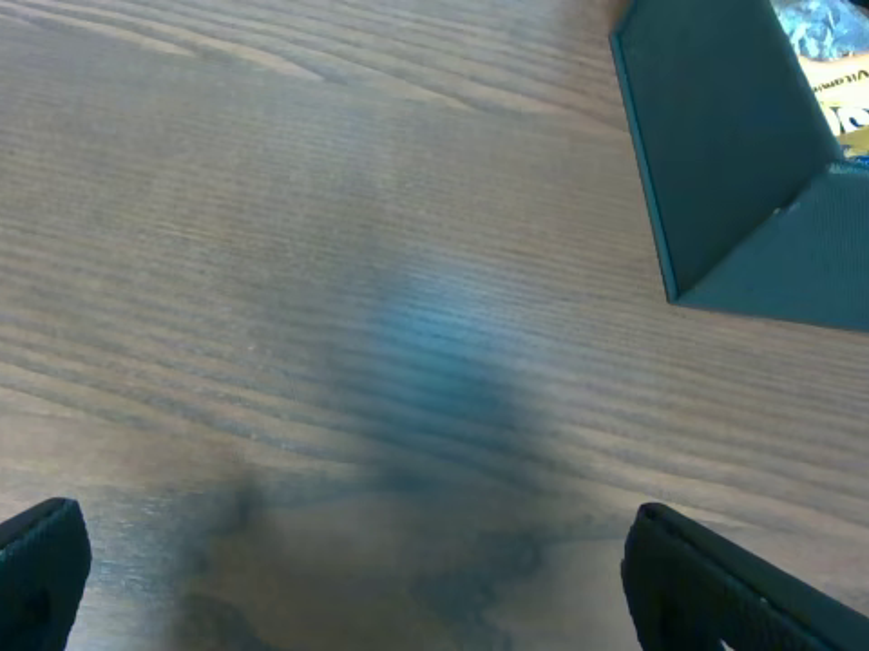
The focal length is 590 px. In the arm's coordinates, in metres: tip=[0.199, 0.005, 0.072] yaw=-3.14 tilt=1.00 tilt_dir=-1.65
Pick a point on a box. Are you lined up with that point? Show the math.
Box: at (788, 225)
Where the gripper would land if it went straight down: (308, 595)
Error right in the picture ≈ 0.152 m
Error up in the picture ≈ 0.112 m
Picture right, in the arm's axes = (cos(yaw), sin(yaw)) = (cos(-3.14), sin(-3.14)) = (-1.000, -0.002)
Picture up, in the arm's axes = (-sin(yaw), cos(yaw)) = (0.002, -1.000)
Move = error right · picture right + error up · picture up = 0.152 · (-1.000, -0.002) + 0.112 · (0.002, -1.000) = (-0.152, -0.112) m
Target = tip + move = (0.199, 0.005) + (-0.152, -0.112) = (0.047, -0.107) m
Distance to move = √((-0.152)² + (-0.112)²) = 0.189 m
Lined up (within 0.02 m)? 0.189 ≥ 0.02, so no
